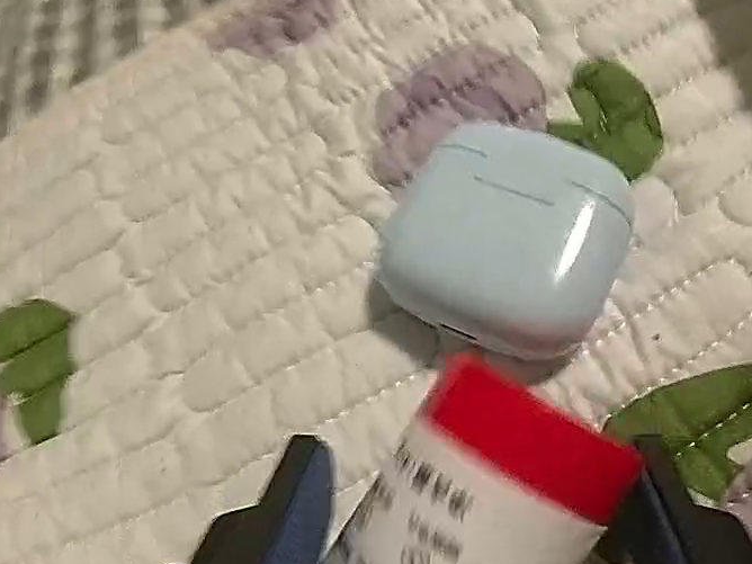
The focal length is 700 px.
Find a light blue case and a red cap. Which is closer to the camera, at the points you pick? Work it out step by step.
Light blue case: at (502, 244), depth ≈ 13.3 cm
Red cap: at (578, 468), depth ≈ 9.7 cm
Depths: 9.7 < 13.3
Closer: red cap
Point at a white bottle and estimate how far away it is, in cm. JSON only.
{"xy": [497, 493], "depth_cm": 9.5}
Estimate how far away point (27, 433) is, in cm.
13.9
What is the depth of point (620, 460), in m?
0.10
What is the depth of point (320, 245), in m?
0.15
